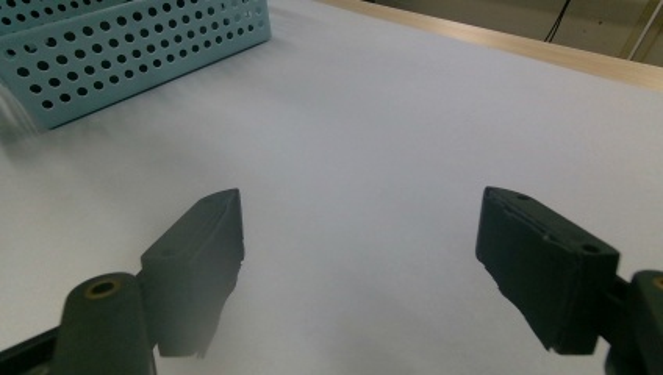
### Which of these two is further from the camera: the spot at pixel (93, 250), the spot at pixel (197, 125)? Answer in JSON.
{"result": "spot at pixel (197, 125)"}

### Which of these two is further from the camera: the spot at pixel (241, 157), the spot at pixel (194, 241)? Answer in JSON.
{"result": "spot at pixel (241, 157)"}

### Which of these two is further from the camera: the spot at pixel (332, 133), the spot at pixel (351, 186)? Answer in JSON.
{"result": "spot at pixel (332, 133)"}

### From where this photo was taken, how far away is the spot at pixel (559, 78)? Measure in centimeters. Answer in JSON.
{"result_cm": 31.5}

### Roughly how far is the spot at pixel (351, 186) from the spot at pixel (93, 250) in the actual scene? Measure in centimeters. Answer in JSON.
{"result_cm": 17.2}

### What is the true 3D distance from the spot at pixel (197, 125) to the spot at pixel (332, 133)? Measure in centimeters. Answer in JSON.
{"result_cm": 12.4}

